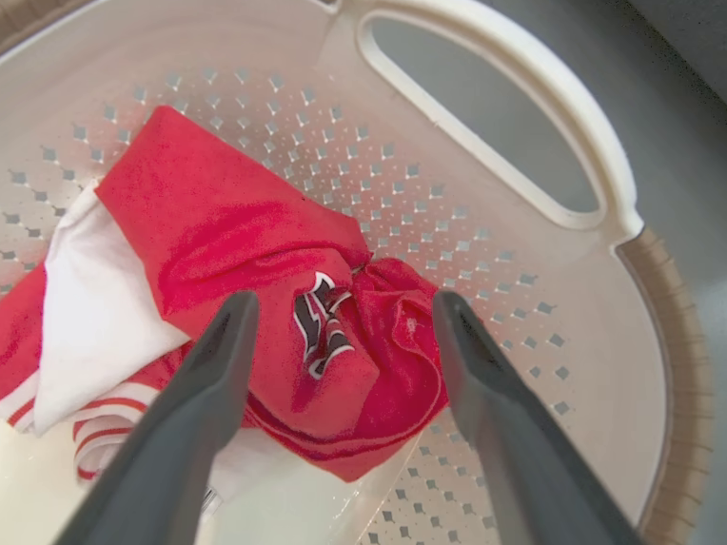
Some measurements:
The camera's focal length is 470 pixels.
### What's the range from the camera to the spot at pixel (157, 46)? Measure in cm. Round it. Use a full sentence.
Along the camera's viewing axis, the spot at pixel (157, 46) is 15 centimeters out.

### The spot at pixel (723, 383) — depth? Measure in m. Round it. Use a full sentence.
The spot at pixel (723, 383) has a depth from the camera of 0.32 meters.

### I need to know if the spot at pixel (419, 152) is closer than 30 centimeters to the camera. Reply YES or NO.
YES

